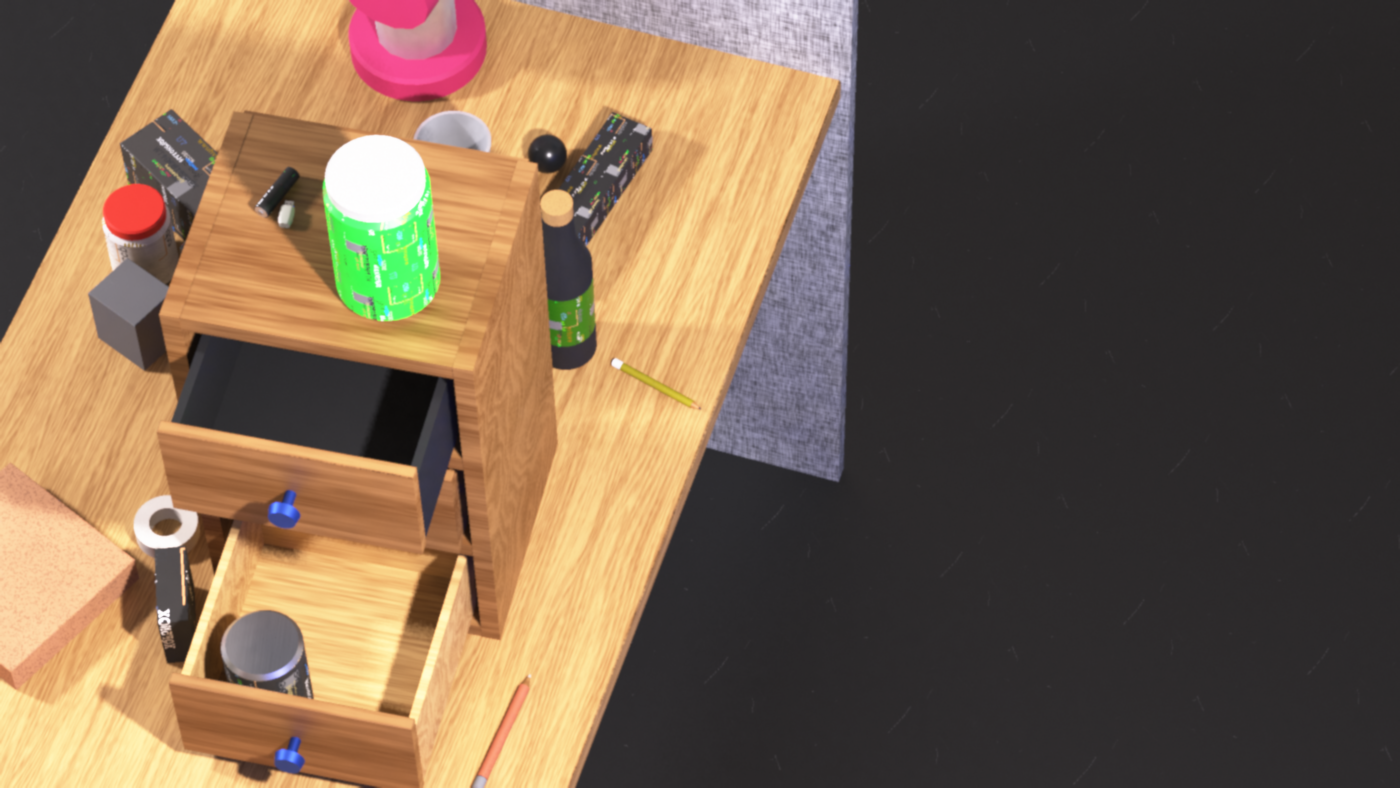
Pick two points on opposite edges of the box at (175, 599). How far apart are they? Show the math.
Real size ≈ 10.7 cm
Endpoints: (173, 547), (178, 661)
Apparent size = √((178 - 173)² + (661 - 547)²) = 114 px
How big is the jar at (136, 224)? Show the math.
Real size ≈ 8.4 cm
Endpoints: (129, 185), (146, 270)
Apparent size = √((146 - 129)² + (270 - 185)²) = 87 px
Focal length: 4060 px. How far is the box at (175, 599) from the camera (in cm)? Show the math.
Distance = focal length · real size / apparent size = 4060 · 10.7 / 114 = 381.1 cm
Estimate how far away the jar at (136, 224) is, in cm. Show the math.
Distance = focal length · real size / apparent size = 4060 · 8.4 / 87 = 392.0 cm
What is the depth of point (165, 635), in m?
3.730
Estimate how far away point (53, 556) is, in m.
3.799
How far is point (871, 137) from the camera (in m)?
5.055
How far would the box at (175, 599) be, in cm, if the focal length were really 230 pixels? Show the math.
Distance = focal length · real size / apparent size = 230 · 10.7 / 114 = 21.6 cm
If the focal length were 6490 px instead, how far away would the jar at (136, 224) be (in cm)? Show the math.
Distance = focal length · real size / apparent size = 6490 · 8.4 / 87 = 626.6 cm
